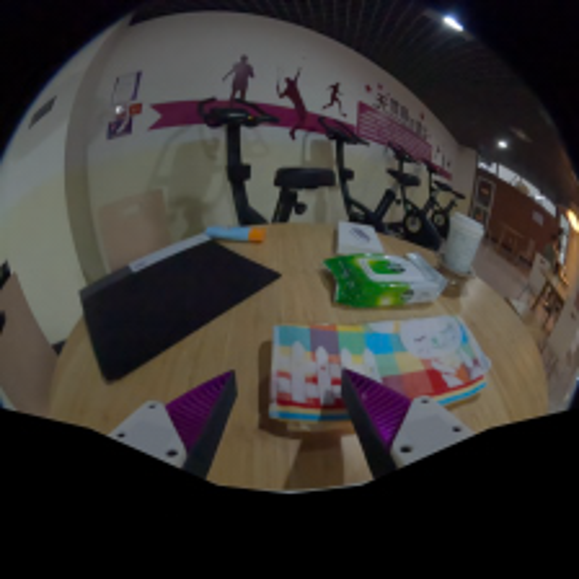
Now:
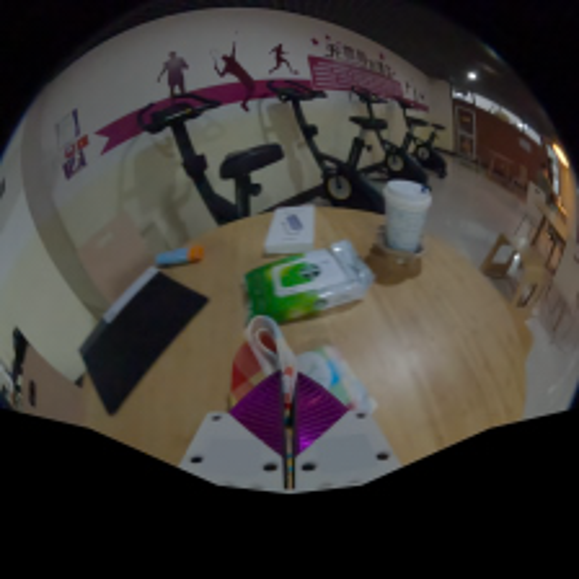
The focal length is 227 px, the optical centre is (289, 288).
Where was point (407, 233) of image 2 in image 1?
[464, 256]
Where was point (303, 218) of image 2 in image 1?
[368, 233]
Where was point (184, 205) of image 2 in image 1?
[210, 212]
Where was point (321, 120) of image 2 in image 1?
[355, 168]
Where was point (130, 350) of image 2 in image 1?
[165, 303]
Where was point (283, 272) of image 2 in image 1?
[370, 263]
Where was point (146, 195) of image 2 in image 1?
[177, 188]
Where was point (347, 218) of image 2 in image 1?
[401, 245]
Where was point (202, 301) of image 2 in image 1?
[273, 276]
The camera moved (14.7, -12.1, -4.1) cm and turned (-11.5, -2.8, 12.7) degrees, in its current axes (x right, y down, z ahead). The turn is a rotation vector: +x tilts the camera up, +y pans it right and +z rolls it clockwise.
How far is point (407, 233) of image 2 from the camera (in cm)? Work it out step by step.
Same point in image 1: (464, 256)
Lens distortion: too large to triangulate
Depth ≈ 37.0 cm
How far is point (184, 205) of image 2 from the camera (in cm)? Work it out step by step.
Same point in image 1: (210, 212)
Lens distortion: too large to triangulate
Depth ≈ 171.3 cm
